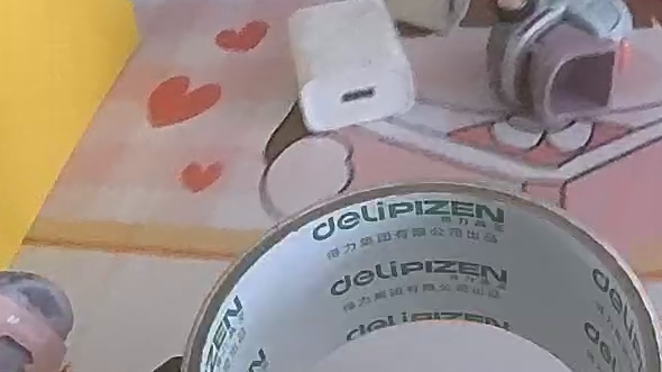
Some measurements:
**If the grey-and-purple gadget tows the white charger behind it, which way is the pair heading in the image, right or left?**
right

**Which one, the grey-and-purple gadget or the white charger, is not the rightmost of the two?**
the white charger

